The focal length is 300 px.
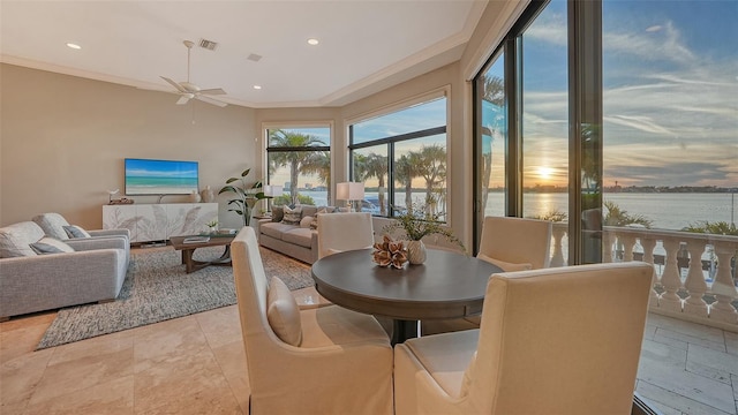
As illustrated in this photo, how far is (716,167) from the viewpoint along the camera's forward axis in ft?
3.59

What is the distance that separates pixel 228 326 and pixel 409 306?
76.5 inches

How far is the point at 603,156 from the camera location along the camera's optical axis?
1643mm

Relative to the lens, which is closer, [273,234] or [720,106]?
[720,106]

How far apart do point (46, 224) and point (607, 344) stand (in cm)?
505

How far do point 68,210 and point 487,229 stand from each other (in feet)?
21.8

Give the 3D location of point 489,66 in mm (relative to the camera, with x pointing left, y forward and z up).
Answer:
(-1376, 3463, 1613)

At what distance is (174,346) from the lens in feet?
7.08

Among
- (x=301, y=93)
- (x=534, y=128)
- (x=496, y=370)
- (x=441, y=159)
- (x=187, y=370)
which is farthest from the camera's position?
(x=301, y=93)

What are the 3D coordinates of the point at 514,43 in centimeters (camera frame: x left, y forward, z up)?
(-137, 285, 154)

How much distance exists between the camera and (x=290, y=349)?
1.24 m

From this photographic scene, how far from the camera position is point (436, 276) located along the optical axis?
151cm

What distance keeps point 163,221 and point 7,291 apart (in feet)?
10.9

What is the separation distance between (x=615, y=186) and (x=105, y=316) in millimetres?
3838

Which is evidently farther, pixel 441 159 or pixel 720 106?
pixel 441 159

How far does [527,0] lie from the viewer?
2307 millimetres

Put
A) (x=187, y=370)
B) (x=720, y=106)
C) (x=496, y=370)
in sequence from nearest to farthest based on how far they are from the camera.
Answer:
(x=496, y=370), (x=720, y=106), (x=187, y=370)

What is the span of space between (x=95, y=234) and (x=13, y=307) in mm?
2009

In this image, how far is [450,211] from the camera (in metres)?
4.51

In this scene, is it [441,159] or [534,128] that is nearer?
[534,128]

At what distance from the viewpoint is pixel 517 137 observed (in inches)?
110

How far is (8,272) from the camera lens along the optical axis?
8.18 ft

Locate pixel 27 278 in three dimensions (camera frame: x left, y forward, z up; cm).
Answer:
(288, 256, -60)
